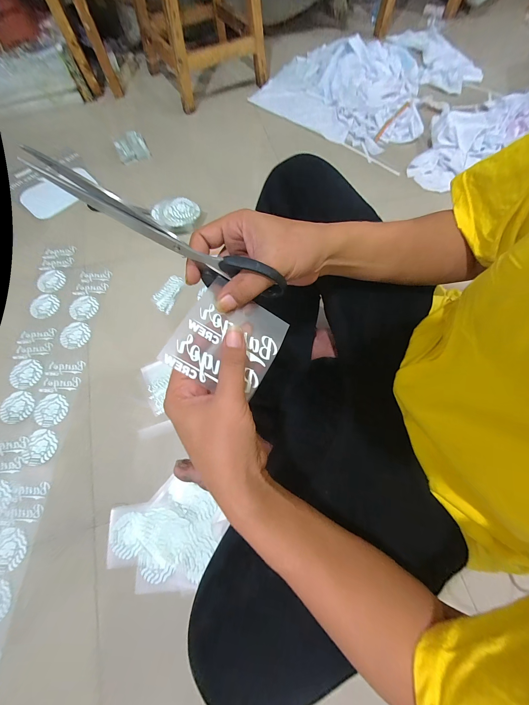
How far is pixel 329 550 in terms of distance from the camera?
0.732 ft

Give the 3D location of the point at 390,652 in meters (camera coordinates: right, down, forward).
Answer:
(0.099, 0.236, 0.204)

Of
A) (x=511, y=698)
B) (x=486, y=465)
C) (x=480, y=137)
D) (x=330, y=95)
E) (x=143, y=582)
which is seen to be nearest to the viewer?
(x=511, y=698)

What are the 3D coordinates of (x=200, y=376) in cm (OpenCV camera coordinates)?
(-5.8, 2.1, 23.6)

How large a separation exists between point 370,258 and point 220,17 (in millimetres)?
1234

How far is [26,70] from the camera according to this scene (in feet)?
2.610

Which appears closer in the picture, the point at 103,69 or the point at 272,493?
the point at 272,493

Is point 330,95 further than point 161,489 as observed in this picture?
Yes

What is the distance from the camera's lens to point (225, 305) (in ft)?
0.799

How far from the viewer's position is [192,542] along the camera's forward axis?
1.510 feet

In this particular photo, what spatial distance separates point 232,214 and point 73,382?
528 millimetres

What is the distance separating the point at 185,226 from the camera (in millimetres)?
669

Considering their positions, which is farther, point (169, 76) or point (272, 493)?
point (169, 76)

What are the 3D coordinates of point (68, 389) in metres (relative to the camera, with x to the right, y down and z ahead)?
(-0.418, 0.080, 0.554)

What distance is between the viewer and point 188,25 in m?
0.954

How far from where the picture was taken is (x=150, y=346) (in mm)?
597

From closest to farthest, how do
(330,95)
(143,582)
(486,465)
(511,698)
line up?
(511,698)
(486,465)
(143,582)
(330,95)

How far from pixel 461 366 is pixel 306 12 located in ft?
4.937

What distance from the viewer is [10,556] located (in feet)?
1.487

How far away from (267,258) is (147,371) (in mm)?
431

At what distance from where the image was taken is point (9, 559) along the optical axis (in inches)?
17.77

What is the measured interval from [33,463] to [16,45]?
123.6 centimetres

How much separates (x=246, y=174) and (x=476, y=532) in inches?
37.46
